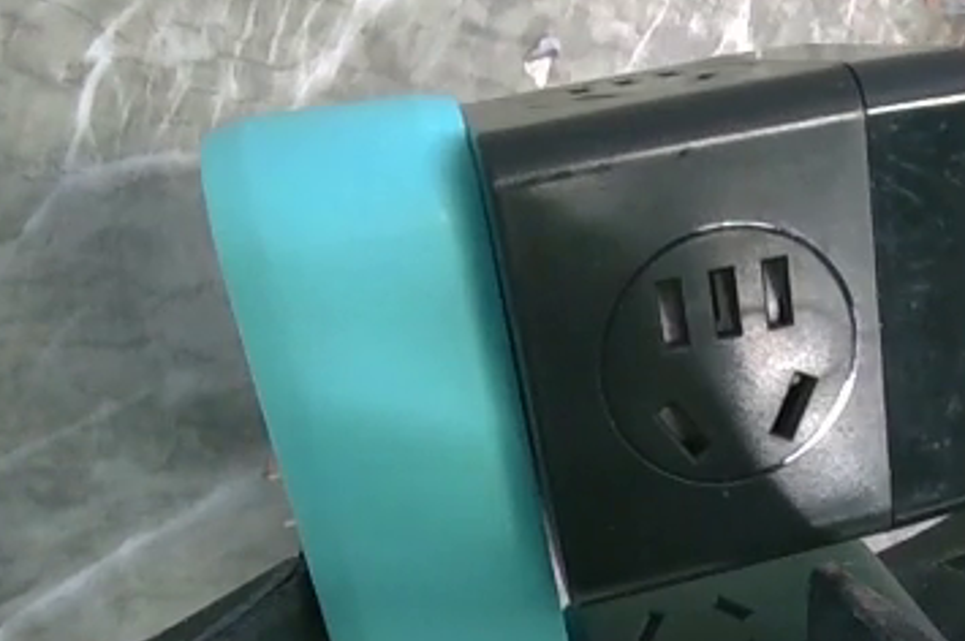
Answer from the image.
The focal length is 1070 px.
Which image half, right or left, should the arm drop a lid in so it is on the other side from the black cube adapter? Left.
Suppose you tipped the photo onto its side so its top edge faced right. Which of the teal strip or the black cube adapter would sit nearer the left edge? The teal strip.
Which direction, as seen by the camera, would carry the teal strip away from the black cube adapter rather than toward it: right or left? Left.
